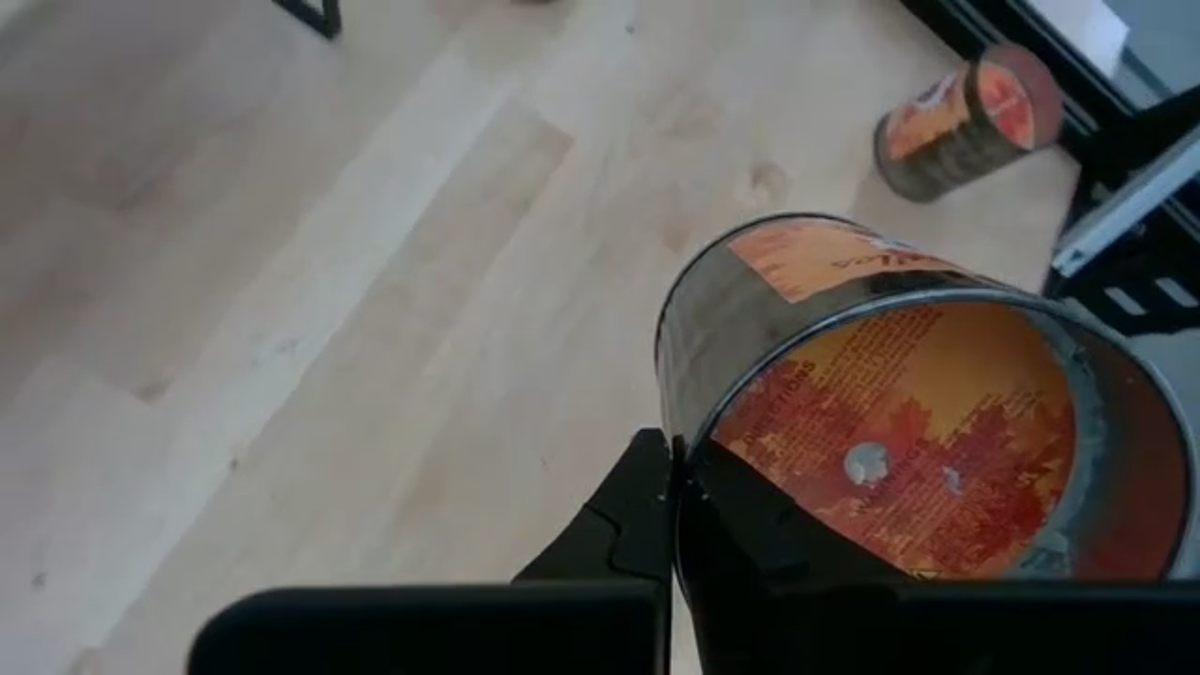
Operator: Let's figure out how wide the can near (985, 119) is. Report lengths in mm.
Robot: roughly 69 mm
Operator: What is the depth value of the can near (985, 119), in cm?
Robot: I'd estimate 37.7 cm.
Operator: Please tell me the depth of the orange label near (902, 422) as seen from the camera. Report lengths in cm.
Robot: I'd say 12.3 cm.
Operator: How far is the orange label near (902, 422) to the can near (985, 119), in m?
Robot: Around 0.348 m.
